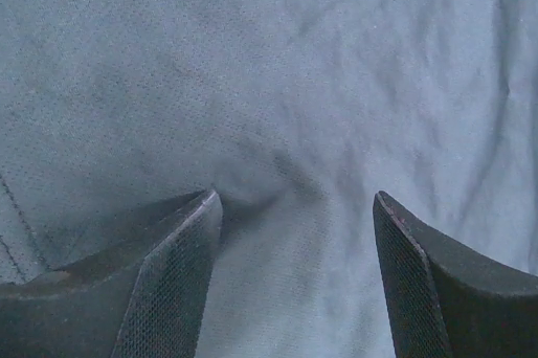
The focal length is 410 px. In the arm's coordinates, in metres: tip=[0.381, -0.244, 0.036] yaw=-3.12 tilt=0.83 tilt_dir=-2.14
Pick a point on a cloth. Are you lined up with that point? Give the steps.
Cloth: at (295, 53)
Where the gripper would land if lowered straight down: (271, 186)
Gap right in the image ≈ 0.010 m
Gap up in the image ≈ 0.052 m
Image right, in the arm's axes = (cos(yaw), sin(yaw)) = (cos(-3.12), sin(-3.12)) = (-1.000, -0.022)
Image up, in the arm's axes = (-sin(yaw), cos(yaw)) = (0.022, -1.000)
Move = gap right × image right + gap up × image up = 0.010 × (-1.000, -0.022) + 0.052 × (0.022, -1.000) = (-0.009, -0.052) m
Goal = tip + move = (0.381, -0.244) + (-0.009, -0.052) = (0.372, -0.296) m
Length of the move = √((-0.009)² + (-0.052)²) = 0.053 m
Lined up (within 0.02 m)? 0.053 ≥ 0.02, so no
